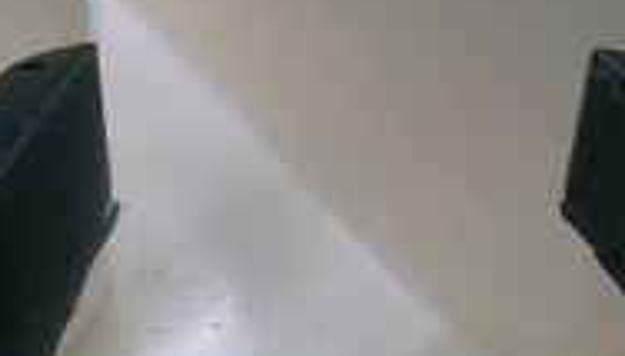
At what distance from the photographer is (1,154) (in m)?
0.077

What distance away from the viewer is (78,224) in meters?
0.097

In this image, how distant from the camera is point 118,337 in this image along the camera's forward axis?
0.206m

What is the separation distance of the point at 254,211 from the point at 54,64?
14.1 centimetres

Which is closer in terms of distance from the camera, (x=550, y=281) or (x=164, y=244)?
(x=550, y=281)

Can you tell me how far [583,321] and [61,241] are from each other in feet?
0.432

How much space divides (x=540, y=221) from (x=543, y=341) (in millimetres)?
40

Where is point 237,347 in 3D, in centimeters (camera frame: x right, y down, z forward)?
(-2.2, 4.9, 20.9)

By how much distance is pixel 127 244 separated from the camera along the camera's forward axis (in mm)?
222

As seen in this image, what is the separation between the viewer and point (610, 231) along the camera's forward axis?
0.100 metres

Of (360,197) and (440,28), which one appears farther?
(360,197)

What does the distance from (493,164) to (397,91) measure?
0.031 metres

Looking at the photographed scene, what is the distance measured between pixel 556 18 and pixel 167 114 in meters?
0.149

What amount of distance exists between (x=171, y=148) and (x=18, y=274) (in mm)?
166

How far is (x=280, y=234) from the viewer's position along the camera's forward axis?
230 millimetres

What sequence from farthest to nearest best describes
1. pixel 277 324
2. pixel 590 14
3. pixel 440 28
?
pixel 277 324, pixel 440 28, pixel 590 14

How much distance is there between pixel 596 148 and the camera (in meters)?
0.101

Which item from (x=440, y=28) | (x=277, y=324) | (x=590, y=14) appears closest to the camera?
(x=590, y=14)

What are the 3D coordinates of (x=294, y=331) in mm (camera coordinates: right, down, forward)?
(-6, 45, 214)

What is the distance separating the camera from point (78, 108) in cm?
9.6

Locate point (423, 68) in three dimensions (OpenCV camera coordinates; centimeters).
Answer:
(2.6, -2.6, 17.2)

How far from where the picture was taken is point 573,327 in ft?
0.591

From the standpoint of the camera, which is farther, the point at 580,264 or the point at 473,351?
the point at 473,351
